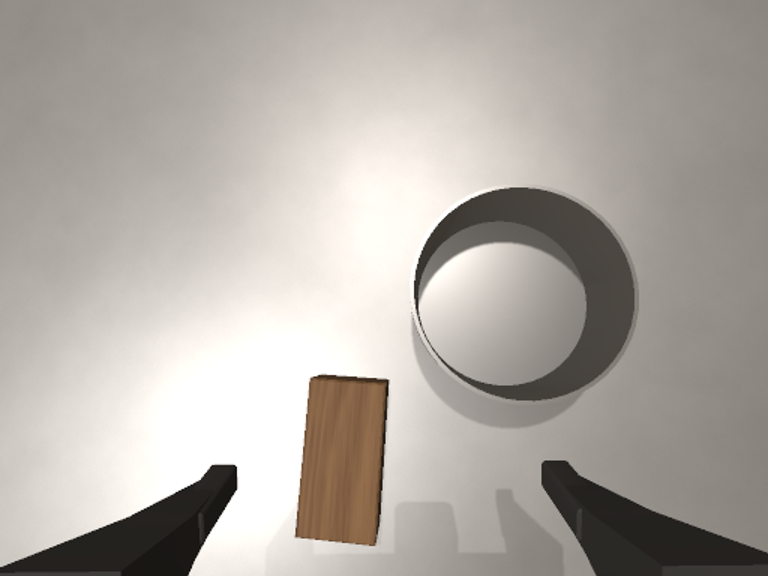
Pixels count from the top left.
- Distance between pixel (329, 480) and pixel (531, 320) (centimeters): 14.5 cm
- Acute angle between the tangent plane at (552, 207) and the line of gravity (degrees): 2 deg
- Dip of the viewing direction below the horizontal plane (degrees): 80 deg
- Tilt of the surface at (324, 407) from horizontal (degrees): 0 deg
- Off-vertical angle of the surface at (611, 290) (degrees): 2 deg
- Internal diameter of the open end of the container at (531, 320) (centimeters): 10.6 cm
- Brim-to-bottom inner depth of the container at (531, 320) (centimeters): 4.6 cm
